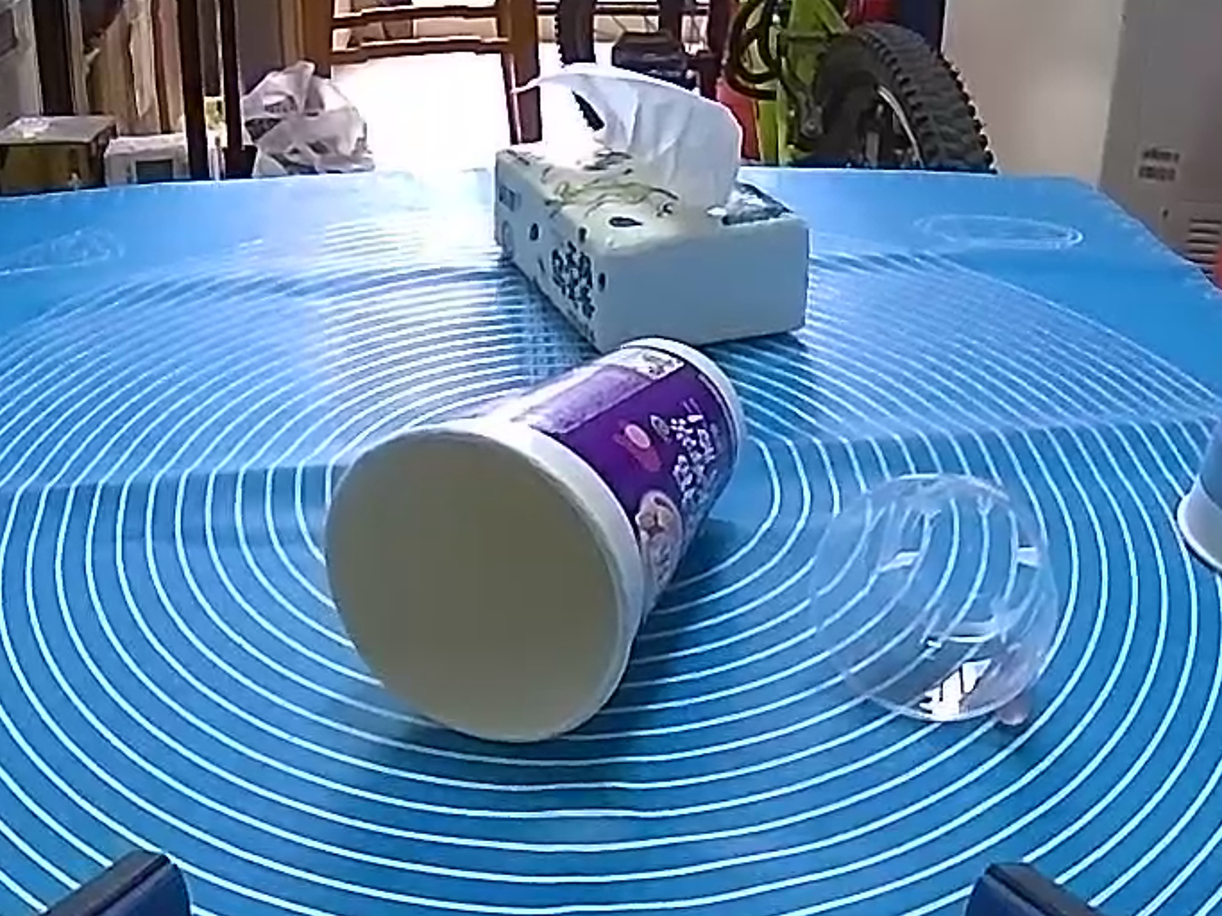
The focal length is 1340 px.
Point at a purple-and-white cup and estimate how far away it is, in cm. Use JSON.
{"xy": [498, 553], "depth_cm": 30.4}
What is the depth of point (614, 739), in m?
0.33
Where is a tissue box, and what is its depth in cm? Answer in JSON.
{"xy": [628, 262], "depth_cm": 48.9}
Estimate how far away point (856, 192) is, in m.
0.69
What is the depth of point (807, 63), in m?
1.10
